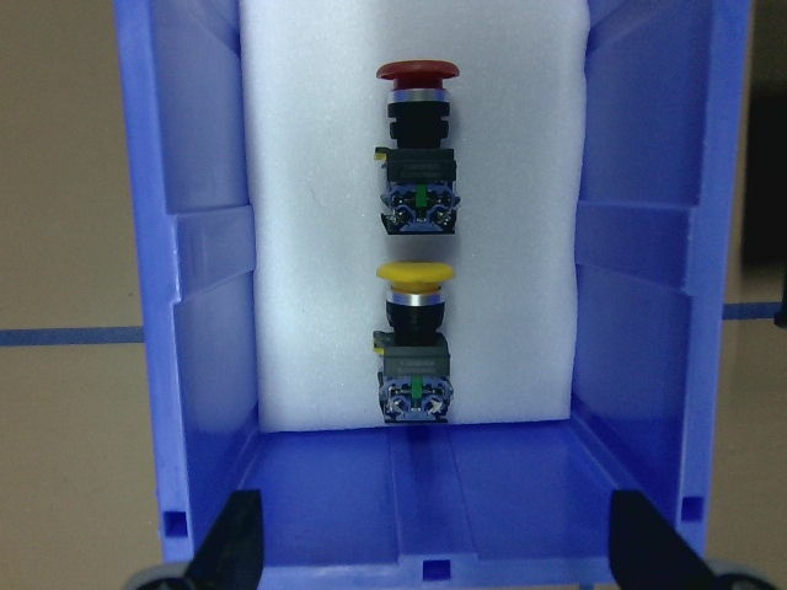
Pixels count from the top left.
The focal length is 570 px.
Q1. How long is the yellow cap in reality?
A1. 0.032m

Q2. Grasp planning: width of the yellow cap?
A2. 0.015m

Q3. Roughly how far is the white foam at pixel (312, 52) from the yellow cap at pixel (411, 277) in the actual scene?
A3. 0.122m

